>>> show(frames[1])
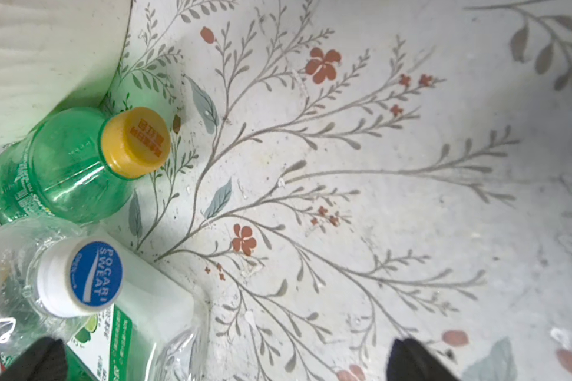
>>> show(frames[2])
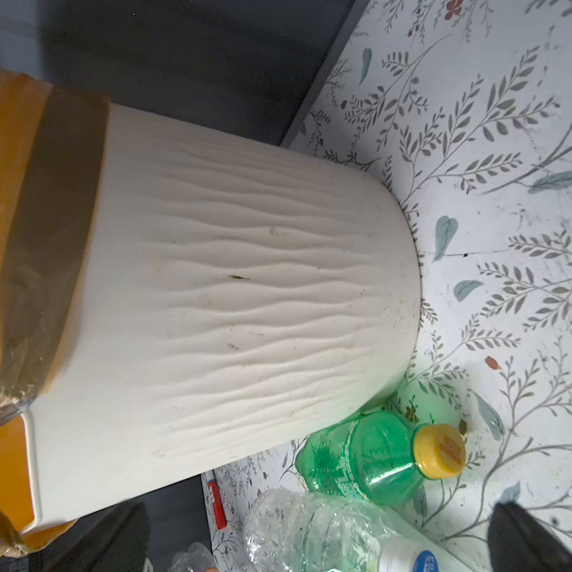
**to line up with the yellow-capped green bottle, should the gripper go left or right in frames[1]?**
left

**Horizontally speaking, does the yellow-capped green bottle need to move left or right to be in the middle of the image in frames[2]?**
left

